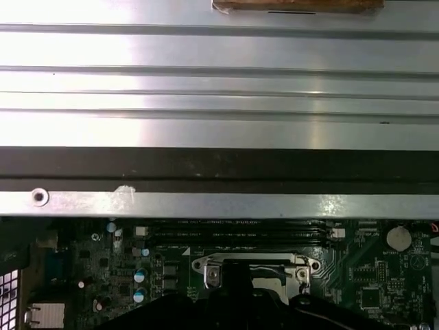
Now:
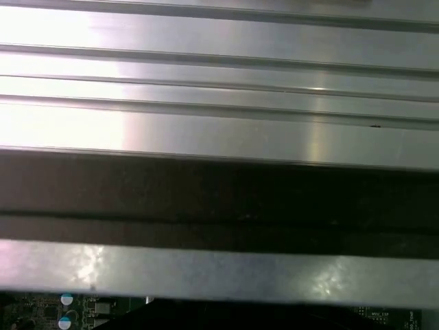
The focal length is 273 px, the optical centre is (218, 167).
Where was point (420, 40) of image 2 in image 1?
[420, 48]
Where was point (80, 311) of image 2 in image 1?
[148, 287]
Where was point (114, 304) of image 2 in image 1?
[176, 280]
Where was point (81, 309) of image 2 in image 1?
[149, 286]
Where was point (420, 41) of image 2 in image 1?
[420, 49]
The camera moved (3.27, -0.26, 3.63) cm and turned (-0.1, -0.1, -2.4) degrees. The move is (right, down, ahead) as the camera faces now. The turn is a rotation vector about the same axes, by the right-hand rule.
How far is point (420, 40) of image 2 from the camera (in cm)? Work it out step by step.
In image 1: (420, 48)
Lens distortion: small
Without the rotation = (420, 48) rotated by (0.1, 0.1, 2.4) degrees = (426, 56)
Shift in y = 56 - 40 = 16 px
Pixels from centre = 56 - 167 = -111 px
Depth = (focal length * move down - pixels from centre * move ahead) / shift = (273 * (-0.26) - (-111) * 3.63) / 16 = (-70.98 - (-402.93)) / 16 = 331.95 / 16 = 20.7 cm
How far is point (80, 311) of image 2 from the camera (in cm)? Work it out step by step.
In image 1: (148, 287)
Lens distortion: small
Without the rotation = (148, 287) rotated by (0.1, 0.1, 2.4) degrees = (144, 283)
Shift in x = 144 - 80 = 64 px
Pixels from centre = 144 - 218 = -74 px
Depth = (focal length * move right - pixels from centre * move ahead) / shift = (273 * 3.27 - (-74) * 3.63) / 64 = (892.71 - (-268.62)) / 64 = 1161.33 / 64 = 18.1 cm
